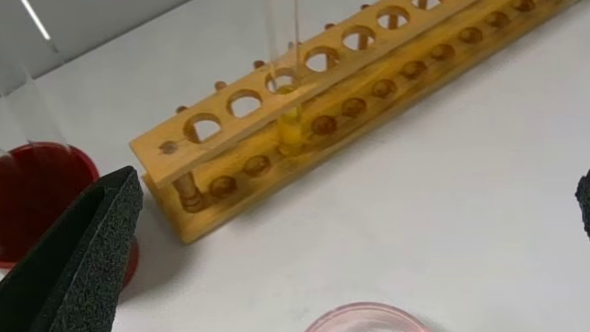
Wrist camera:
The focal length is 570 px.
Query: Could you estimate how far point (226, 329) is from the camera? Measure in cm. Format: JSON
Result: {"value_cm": 36.2}
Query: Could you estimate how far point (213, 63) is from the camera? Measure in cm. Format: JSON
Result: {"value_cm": 48.2}
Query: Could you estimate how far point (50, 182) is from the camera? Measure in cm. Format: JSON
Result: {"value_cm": 35.8}
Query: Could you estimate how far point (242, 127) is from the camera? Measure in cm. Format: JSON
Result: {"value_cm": 33.8}
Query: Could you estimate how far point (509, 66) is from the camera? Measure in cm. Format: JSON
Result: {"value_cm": 45.5}
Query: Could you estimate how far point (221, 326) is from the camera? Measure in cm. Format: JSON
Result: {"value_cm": 36.3}
